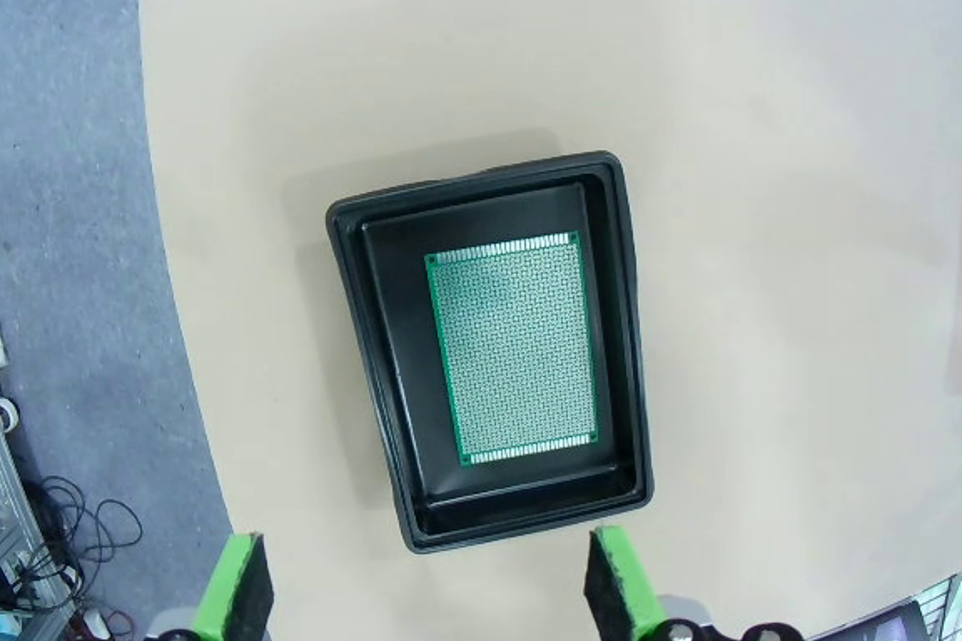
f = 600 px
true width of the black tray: 5.2 inches
